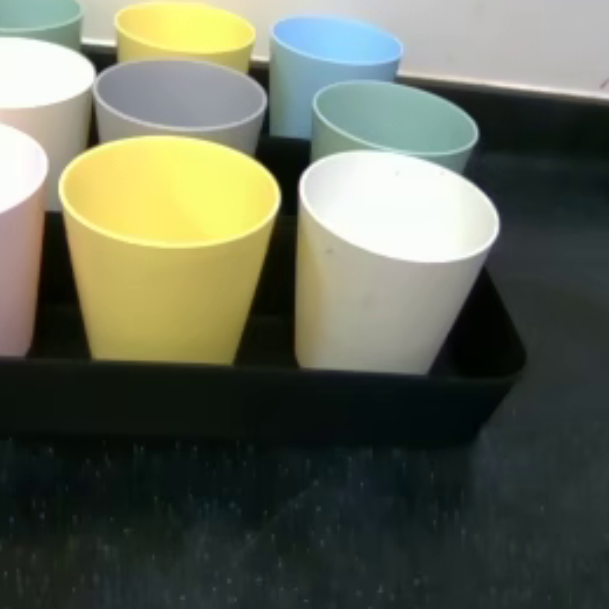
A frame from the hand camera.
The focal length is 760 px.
> Were the photo reflected across its horizontal midline, where would the tray at pixel x=155, y=399 end up, right or left?
left
> Is pulling the white cup at pixel x=392, y=263 to the right in the photo a way to move it away from the yellow cup at pixel x=169, y=249?
yes
> Because of the tray at pixel x=155, y=399, which side of the frame is the risky lane, right or left?
left
> If you packed items into a bag while scanning the picture left to right, would the white cup at pixel x=392, y=263 go in after the yellow cup at pixel x=169, y=249?
yes
